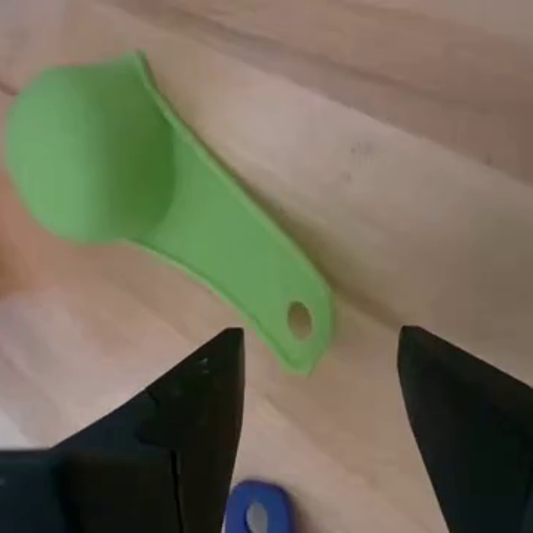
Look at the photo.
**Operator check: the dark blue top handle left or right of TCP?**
left

